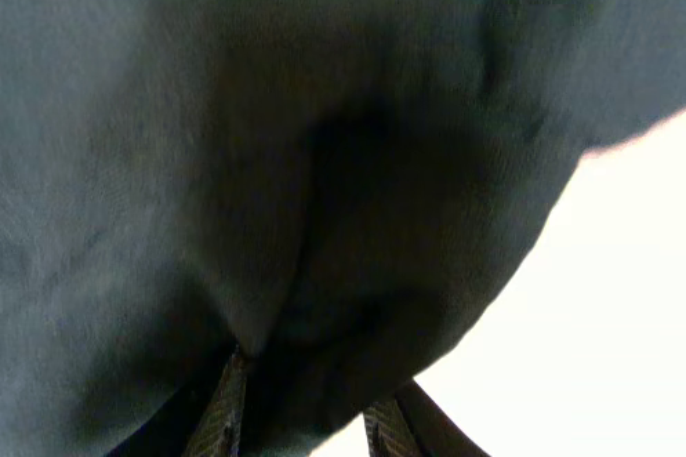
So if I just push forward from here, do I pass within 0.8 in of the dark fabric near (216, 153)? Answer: No.
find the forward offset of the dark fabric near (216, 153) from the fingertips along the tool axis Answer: 0.3 in.
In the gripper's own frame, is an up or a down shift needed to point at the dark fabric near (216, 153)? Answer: Up.
